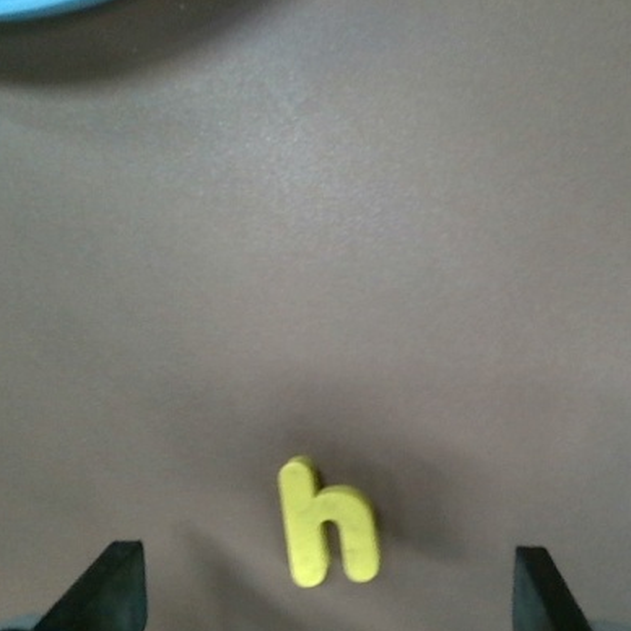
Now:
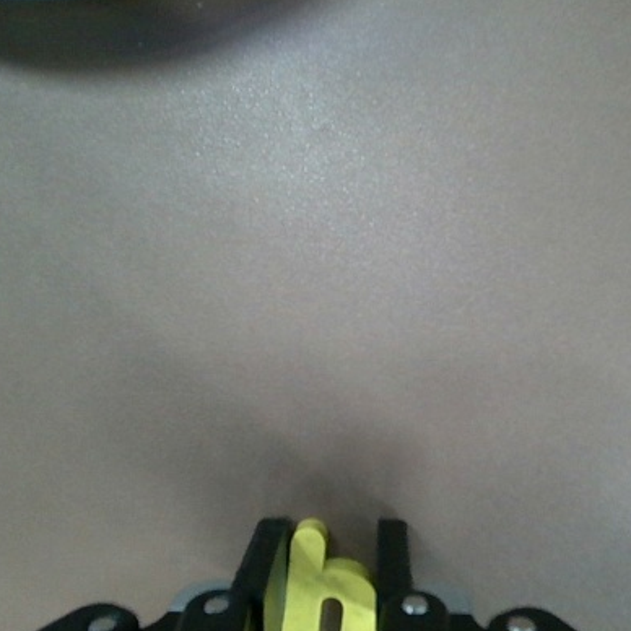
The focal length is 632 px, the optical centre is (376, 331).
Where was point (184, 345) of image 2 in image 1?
[205, 314]
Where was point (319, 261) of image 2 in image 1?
[317, 221]
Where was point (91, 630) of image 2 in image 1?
on the gripper
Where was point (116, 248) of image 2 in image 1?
[134, 234]
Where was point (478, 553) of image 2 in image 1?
[495, 470]
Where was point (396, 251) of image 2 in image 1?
[385, 203]
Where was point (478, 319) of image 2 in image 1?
[468, 255]
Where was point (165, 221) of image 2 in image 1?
[175, 204]
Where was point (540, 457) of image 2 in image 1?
[541, 374]
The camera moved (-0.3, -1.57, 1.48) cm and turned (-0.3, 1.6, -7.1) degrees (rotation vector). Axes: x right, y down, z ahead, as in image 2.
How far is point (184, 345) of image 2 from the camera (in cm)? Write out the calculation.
Match in image 1: (205, 314)
Lens distortion: small
With the camera's turn undone = (205, 314) rotated by (0.3, -1.6, 7.1) degrees = (190, 288)
Shift in y = 288 − 345 = -57 px
Pixels from centre = 288 − 331 = -43 px
Depth = (focal length × move down − pixels from centre × move ahead) / shift = (632 × (-1.57) − (-43) × 1.48) / (-57) = (-992.24 − (-63.64)) / (-57) = -928.6 / (-57) = 16.3 cm
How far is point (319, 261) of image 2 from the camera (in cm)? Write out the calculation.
Match in image 1: (317, 221)
Lens distortion: small
With the camera's turn undone = (317, 221) rotated by (0.3, -1.6, 7.1) degrees = (313, 210)
Shift in y = 210 − 261 = -51 px
Pixels from centre = 210 − 331 = -121 px
Depth = (focal length × move down − pixels from centre × move ahead) / shift = (632 × (-1.57) − (-121) × 1.48) / (-51) = (-992.24 − (-179.08)) / (-51) = -813.16 / (-51) = 15.9 cm
